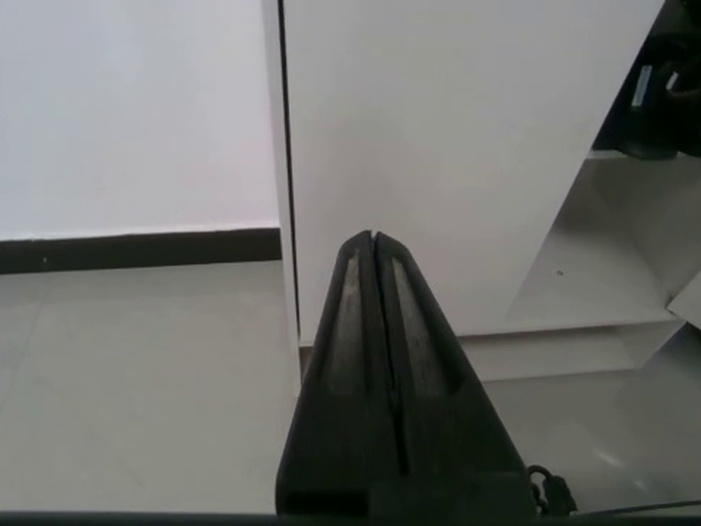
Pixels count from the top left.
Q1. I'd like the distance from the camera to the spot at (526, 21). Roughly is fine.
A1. Depth: 11 in.

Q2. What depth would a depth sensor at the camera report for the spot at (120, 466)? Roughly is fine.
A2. Its depth is about 21 in.

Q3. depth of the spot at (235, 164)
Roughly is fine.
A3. Depth: 24 in.

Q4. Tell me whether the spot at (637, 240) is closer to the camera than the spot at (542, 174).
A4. no

